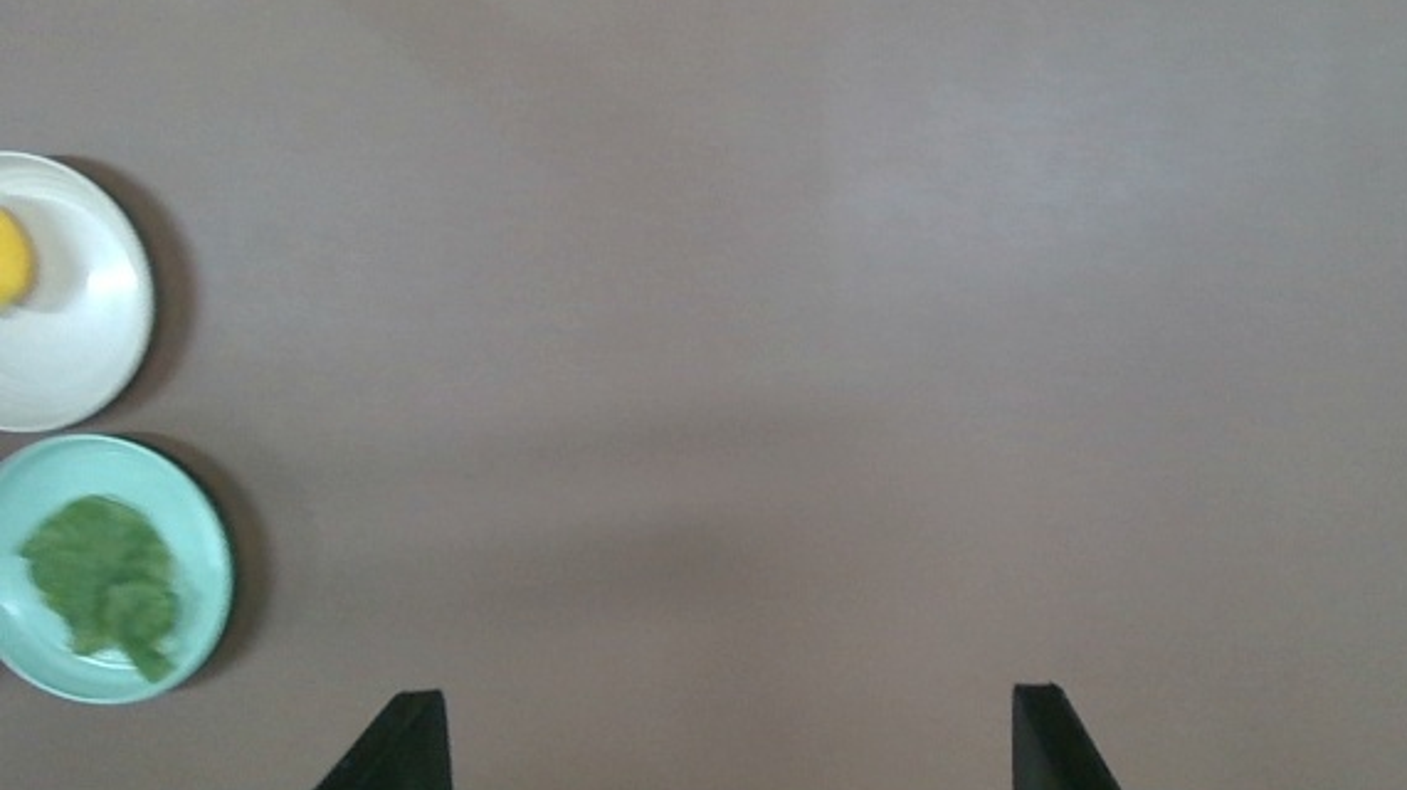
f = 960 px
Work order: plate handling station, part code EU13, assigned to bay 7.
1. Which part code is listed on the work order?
EU13
2. open gripper how much for the lettuce at (107, 571), in centimetres?
8.9 cm
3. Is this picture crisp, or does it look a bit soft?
A bit soft and grainy.
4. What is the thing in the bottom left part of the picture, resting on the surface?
It is a turquoise plate with a leafy green item on it.
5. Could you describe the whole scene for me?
A mostly empty greyish-brown surface is seen from above, with two plates at the left side. The upper one is white, cut off by the edge of the frame, and holds something yellow, while the lower one is turquoise and holds a leafy green item. Two dark gripper fingers poke in from the bottom.
6. Compute the real length of the lettuce at (107, 571). I need it in centimetres.
14.1 cm
